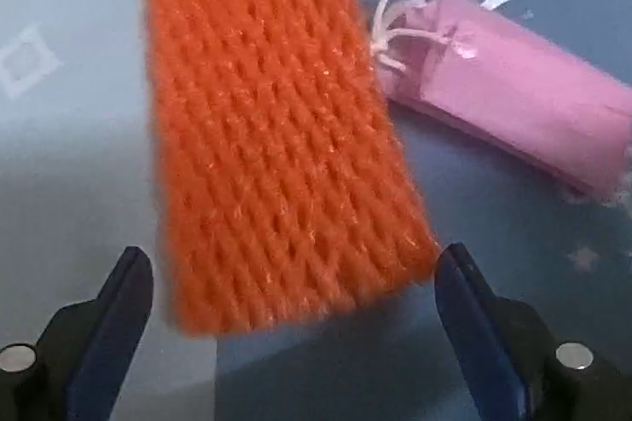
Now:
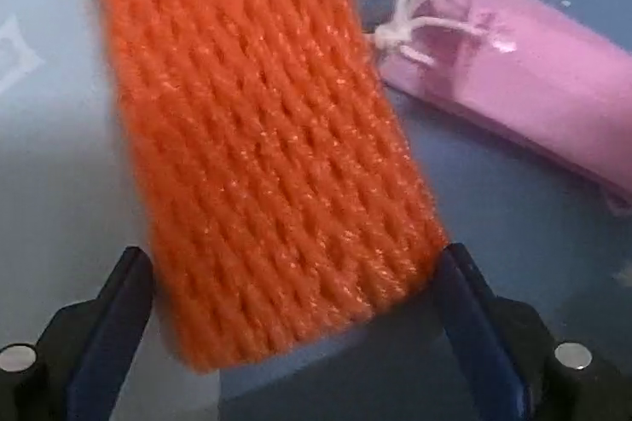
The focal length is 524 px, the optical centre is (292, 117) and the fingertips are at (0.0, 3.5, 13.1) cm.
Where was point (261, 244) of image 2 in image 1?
[259, 234]
